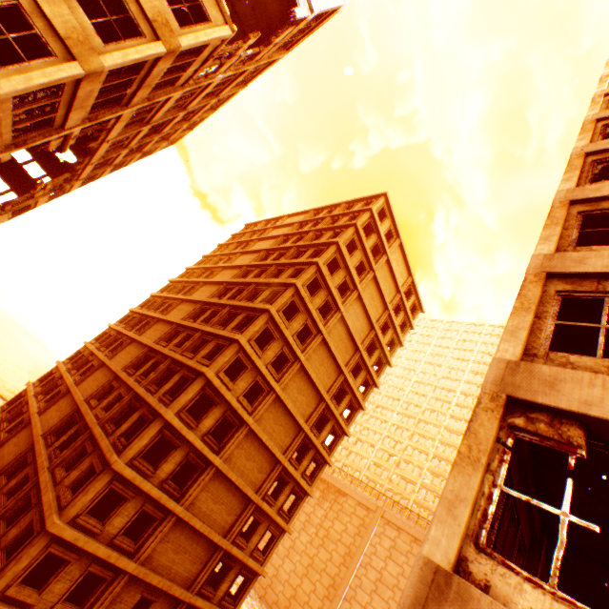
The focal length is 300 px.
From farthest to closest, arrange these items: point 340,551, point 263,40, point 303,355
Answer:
point 340,551 > point 303,355 > point 263,40

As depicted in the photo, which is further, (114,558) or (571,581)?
(114,558)

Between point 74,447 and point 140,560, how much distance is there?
7.42 m

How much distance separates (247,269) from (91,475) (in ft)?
68.3

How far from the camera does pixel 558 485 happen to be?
5397mm

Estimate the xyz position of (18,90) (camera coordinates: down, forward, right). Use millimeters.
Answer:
(-5765, 8185, -7689)

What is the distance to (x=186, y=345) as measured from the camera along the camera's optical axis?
2274cm

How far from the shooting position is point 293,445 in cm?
2393

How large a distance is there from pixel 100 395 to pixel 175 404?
977cm

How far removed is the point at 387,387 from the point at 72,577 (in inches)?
2625

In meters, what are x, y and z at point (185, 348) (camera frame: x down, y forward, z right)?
(3.24, 22.49, -8.79)

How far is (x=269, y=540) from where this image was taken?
77.0 ft

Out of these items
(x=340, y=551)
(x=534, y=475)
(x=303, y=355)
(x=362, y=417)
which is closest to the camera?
(x=534, y=475)

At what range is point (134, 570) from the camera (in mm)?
16177

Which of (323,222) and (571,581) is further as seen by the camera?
(323,222)

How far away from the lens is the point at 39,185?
2081 centimetres

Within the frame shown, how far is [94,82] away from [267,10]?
39.6 feet

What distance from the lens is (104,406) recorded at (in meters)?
21.1

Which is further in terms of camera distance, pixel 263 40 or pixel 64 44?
pixel 263 40

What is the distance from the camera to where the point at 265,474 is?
22449 mm

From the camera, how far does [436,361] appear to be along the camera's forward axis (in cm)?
7275

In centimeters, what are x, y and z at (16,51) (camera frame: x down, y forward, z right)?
(-946, 1140, -1078)

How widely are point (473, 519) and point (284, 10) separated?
878 inches
